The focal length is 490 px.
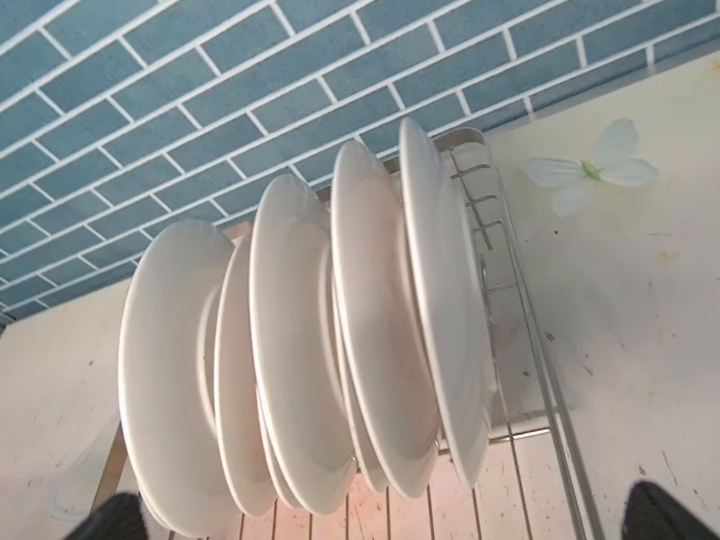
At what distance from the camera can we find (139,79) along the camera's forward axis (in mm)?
522

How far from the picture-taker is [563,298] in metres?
0.386

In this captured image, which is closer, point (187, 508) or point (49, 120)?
point (187, 508)

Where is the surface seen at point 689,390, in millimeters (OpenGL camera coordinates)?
(210, -70, -312)

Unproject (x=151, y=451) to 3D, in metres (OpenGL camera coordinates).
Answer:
(-0.113, -0.092, -0.283)

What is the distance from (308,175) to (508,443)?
0.390 m

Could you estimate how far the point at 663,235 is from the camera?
1.221ft

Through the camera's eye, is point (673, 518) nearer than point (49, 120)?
Yes

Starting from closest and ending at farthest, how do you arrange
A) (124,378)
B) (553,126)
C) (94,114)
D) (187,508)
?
(124,378) < (187,508) < (553,126) < (94,114)

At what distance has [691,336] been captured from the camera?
327 millimetres

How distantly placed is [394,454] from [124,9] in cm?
45.7

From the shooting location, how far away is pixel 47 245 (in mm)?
735

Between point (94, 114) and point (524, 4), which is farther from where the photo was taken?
point (94, 114)

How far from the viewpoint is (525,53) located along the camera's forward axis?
485 mm

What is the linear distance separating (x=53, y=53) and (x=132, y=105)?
0.085 metres

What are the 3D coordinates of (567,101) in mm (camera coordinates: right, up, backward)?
(227, 173, -519)

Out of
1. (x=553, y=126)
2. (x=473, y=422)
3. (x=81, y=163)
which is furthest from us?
(x=81, y=163)

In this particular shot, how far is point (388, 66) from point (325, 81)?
6.9cm

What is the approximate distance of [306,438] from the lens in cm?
26.3

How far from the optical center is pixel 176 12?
1.532 feet

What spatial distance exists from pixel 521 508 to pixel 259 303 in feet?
0.699

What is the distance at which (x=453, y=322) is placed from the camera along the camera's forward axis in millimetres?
223

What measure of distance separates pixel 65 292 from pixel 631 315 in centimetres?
82.1
